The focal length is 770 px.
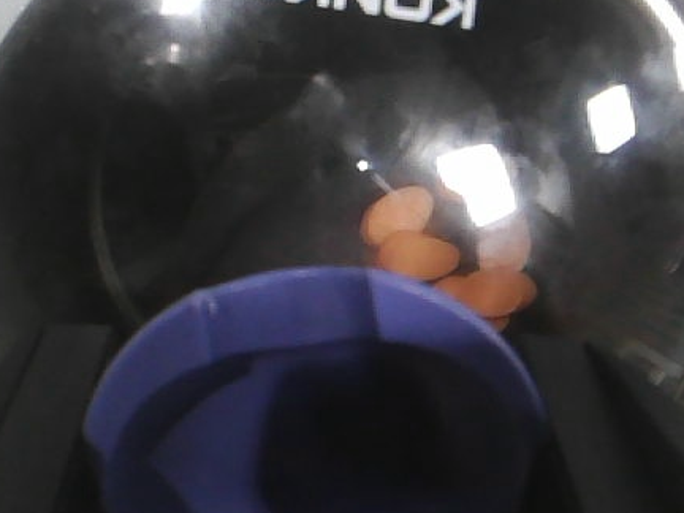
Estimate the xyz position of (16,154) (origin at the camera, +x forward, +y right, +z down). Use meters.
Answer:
(0.166, -0.071, -0.022)

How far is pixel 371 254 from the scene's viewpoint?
7.11 inches

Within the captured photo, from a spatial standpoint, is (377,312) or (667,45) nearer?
(377,312)

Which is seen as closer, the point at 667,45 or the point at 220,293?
the point at 220,293

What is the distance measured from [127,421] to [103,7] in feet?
0.346

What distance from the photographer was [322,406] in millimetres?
93

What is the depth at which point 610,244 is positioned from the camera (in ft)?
0.571

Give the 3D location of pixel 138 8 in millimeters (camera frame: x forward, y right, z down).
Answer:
(161, -43, -53)

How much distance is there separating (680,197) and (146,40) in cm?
11.9

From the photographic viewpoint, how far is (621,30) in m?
0.163

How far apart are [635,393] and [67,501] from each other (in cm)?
6.4

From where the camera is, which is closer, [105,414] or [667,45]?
[105,414]

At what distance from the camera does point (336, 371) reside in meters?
0.091

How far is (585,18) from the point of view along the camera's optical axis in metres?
0.163

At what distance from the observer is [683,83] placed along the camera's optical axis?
163mm

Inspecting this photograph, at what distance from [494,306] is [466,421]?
8.6 centimetres

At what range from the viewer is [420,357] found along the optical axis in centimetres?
9.0

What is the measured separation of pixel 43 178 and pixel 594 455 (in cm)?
12.9

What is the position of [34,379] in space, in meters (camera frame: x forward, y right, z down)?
(0.093, -0.037, 0.015)

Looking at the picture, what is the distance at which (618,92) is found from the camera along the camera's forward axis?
167 millimetres
